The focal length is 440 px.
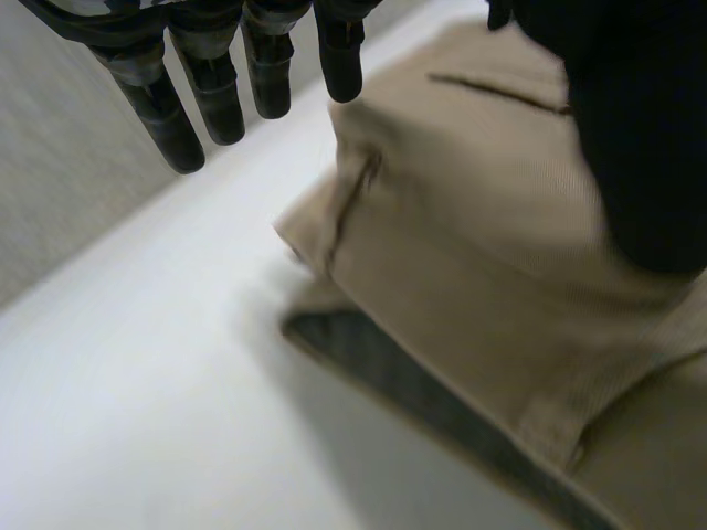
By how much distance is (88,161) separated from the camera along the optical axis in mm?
545

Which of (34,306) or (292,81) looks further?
(292,81)

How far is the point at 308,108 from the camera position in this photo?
0.697 m

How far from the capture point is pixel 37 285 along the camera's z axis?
539mm

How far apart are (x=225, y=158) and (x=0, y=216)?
0.290 m

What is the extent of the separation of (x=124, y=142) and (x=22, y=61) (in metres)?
0.129

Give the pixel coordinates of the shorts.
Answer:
[464, 221]

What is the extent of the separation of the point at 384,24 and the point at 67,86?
49.2 cm

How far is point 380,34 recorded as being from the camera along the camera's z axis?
2.402 feet

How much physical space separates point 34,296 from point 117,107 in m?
0.260

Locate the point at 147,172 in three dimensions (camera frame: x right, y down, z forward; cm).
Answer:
(-28.0, -13.0, 58.3)

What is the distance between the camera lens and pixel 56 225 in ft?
1.769

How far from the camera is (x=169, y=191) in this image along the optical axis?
603 mm

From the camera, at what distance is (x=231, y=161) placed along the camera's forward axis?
64.9cm

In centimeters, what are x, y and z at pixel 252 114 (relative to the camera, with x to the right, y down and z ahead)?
(-15.3, -23.1, 64.7)

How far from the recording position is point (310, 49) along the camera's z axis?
670mm
